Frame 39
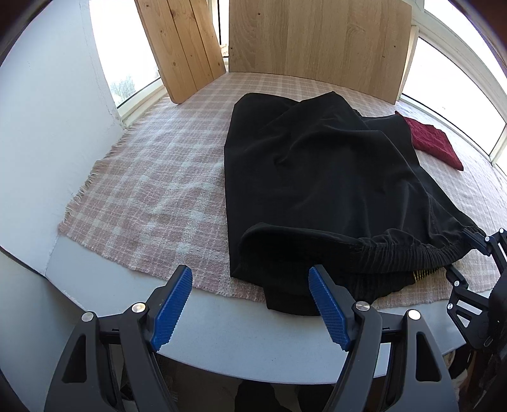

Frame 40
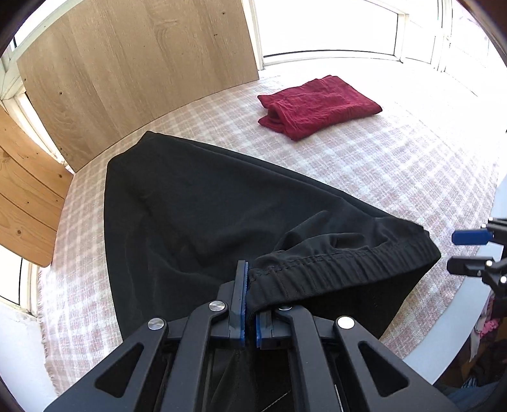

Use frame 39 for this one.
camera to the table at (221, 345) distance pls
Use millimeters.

129 mm

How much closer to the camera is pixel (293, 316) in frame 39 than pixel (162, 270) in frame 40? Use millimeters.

43 mm

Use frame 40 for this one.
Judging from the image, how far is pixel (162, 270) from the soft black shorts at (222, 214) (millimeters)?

90 mm

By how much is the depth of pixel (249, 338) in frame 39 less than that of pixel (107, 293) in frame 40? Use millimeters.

51 mm

